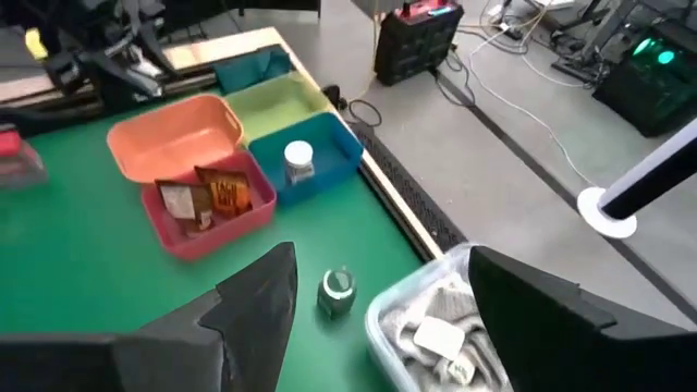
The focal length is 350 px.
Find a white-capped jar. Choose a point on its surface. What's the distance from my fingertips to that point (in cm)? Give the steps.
Where the fingertips would meet: pixel (388, 258), depth ≈ 10.9 cm
White-capped jar: pixel (298, 148), depth ≈ 57.4 cm
Forward = object depth - fingertip depth = 57.4 - 10.9 = 46.5 cm
Right of the fingertips ≈ -10.1 cm
Down from the fingertips ≈ -9.9 cm
Straight-line distance = √(forward² + right² + down²) = √(46.5² + (-10.1)² + (-9.9)²) = 48.6 cm
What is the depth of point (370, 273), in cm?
59.0
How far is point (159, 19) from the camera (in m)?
0.51
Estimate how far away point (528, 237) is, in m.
1.69
